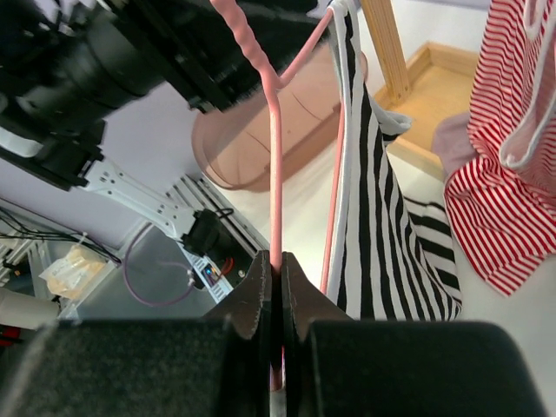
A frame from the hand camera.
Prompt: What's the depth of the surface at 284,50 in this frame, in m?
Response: Roughly 0.215 m.

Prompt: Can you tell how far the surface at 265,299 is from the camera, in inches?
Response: Roughly 3.6 in.

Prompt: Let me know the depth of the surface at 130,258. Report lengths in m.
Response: Roughly 0.903 m.

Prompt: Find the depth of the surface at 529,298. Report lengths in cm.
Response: Roughly 47.3 cm.

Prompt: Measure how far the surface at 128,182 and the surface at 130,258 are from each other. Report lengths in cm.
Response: Roughly 41.4 cm.

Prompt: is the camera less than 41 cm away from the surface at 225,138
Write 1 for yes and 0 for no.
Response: 0

